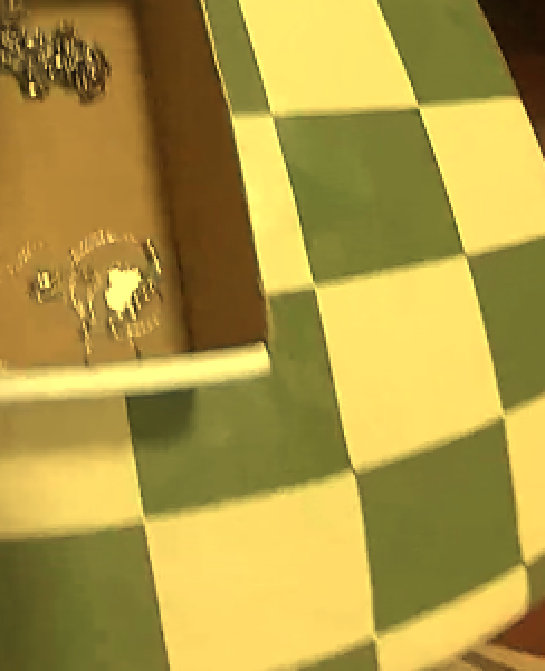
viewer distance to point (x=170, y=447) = 21.6 centimeters
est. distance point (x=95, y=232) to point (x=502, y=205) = 19.6 centimeters
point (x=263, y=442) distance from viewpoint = 22.9 centimeters
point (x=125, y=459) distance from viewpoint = 21.0 centimeters
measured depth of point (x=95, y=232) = 21.6 centimeters
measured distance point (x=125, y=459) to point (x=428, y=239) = 15.7 centimeters
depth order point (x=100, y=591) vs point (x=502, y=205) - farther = point (x=502, y=205)
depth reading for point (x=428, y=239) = 26.8 centimeters
